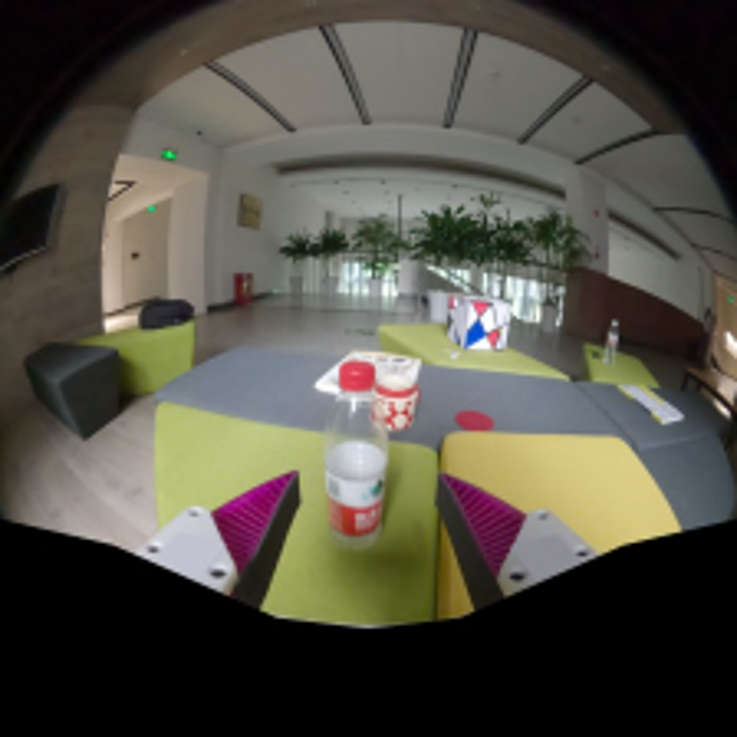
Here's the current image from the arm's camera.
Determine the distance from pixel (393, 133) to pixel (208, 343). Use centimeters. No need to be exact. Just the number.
411

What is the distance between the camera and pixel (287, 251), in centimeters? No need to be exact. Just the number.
601

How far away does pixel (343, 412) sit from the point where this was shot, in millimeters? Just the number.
251

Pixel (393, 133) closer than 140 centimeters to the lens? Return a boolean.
false

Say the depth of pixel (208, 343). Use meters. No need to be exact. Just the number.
2.59

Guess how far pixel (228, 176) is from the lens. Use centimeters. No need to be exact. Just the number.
377

